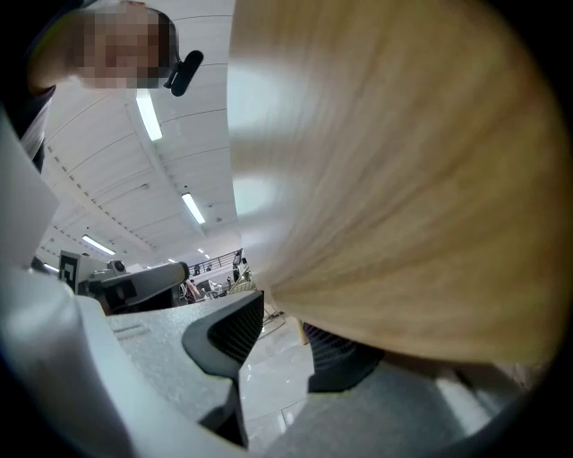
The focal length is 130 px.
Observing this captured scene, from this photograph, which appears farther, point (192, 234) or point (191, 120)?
point (192, 234)

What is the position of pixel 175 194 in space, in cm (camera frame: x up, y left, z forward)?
(63.4, 221.2, 229.6)

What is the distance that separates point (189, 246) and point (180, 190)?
266.5cm

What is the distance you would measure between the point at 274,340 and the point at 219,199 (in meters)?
3.31

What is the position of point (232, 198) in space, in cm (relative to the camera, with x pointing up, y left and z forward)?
(73.5, 139.5, 344.4)

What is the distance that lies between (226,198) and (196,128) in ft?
6.21

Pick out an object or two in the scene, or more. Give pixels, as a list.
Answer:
- wood panel (404, 178)

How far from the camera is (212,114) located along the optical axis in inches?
63.44

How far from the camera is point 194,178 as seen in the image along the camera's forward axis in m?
2.41

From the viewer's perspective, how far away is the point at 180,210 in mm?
2859

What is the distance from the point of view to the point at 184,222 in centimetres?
325.5

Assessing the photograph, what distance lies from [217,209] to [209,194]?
0.65 metres

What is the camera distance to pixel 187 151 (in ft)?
6.19

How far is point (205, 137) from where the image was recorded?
185.7cm

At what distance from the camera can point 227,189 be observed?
3.12 metres

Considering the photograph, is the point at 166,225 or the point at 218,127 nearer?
the point at 218,127

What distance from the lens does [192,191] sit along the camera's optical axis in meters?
2.65

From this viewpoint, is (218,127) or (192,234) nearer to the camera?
(218,127)
